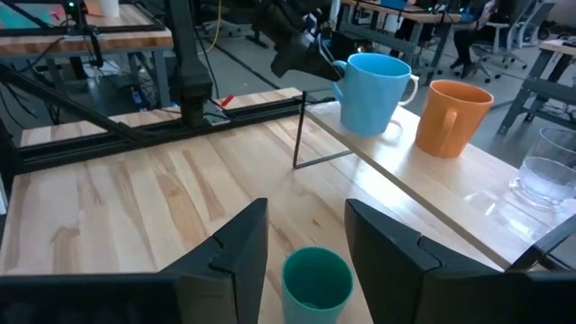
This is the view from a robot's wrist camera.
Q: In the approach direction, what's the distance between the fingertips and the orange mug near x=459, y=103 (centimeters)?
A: approx. 29.6 cm
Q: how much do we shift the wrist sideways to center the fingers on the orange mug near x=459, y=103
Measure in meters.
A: right: 0.221 m
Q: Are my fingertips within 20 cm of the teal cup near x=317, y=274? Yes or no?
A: no
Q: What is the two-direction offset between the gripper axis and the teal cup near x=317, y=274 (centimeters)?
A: right: 2.6 cm, down: 19.6 cm
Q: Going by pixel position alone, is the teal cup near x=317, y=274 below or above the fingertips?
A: below
